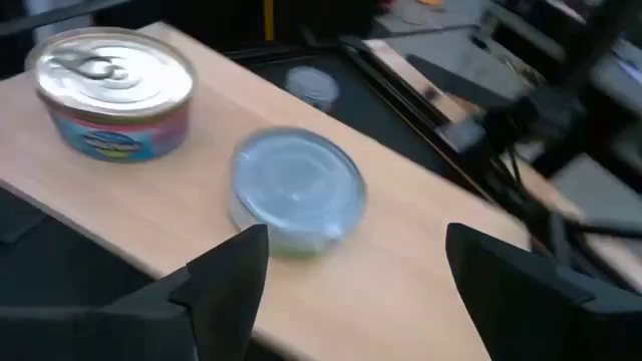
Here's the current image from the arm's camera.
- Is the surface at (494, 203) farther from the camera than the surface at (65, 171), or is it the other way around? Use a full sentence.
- Looking at the surface at (494, 203) and the surface at (65, 171), the one further back is the surface at (494, 203).
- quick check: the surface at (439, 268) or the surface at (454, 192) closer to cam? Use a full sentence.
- Of the surface at (439, 268) and the surface at (454, 192), nearest the camera position is the surface at (439, 268).
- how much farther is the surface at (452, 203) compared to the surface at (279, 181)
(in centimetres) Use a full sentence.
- The depth gap between the surface at (279, 181) and the farther surface at (452, 203) is 9.6 centimeters.
